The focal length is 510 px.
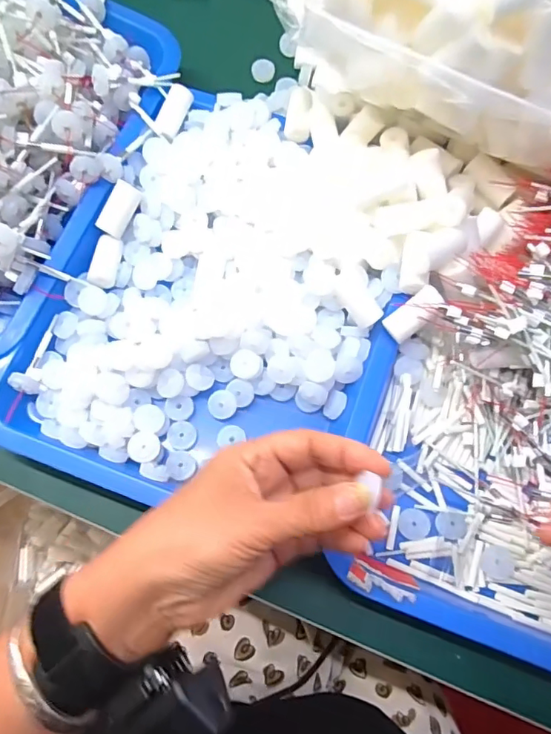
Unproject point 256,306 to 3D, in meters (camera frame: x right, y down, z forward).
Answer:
(-0.014, -0.044, 0.375)

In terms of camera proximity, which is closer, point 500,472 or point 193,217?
point 500,472

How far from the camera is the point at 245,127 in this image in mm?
415

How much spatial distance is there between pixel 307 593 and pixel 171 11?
58.8cm

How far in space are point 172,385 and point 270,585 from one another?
15.1 centimetres

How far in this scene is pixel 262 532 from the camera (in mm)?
223

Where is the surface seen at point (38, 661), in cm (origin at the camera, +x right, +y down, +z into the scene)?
(-10.7, 13.3, 22.0)

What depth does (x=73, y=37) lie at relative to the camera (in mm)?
420

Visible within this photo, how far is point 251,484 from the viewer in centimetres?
25.0

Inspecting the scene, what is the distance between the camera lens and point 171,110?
423mm

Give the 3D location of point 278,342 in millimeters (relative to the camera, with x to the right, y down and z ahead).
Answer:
(2, -17, 362)

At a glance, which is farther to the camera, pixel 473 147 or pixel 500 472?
pixel 473 147

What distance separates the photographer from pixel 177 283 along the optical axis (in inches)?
15.78

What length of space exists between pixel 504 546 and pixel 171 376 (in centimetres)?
25.3

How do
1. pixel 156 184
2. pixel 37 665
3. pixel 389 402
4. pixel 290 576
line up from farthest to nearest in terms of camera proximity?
pixel 156 184, pixel 389 402, pixel 290 576, pixel 37 665

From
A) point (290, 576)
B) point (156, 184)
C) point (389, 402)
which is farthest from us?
point (156, 184)

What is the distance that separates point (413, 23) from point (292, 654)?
1.520ft

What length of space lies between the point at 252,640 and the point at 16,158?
0.41 metres

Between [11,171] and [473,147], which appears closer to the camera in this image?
[11,171]

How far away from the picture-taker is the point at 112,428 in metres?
0.34

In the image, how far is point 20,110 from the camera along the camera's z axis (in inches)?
14.48

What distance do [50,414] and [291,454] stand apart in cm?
19.2

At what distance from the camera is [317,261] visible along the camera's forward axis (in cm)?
38.4
